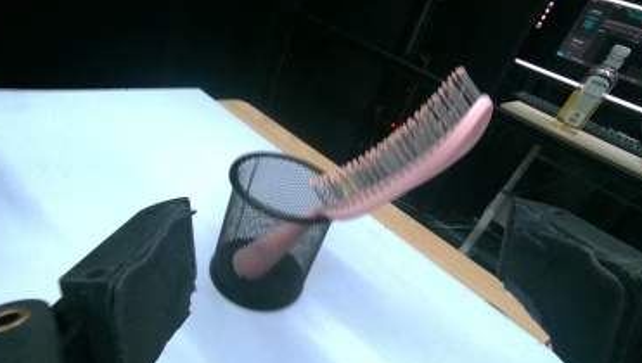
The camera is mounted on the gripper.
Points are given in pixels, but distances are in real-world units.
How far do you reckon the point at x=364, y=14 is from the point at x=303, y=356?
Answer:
150 cm
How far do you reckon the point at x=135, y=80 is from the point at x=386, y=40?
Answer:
94 cm
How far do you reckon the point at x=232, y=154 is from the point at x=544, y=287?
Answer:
45 cm
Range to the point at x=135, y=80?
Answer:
121 cm
